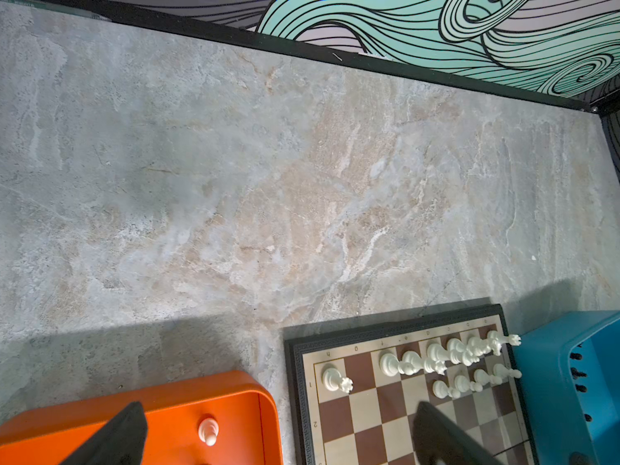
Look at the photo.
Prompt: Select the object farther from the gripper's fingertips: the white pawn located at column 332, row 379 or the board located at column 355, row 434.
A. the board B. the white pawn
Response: A.

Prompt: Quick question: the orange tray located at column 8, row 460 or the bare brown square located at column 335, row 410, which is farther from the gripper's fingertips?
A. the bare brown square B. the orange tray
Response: B.

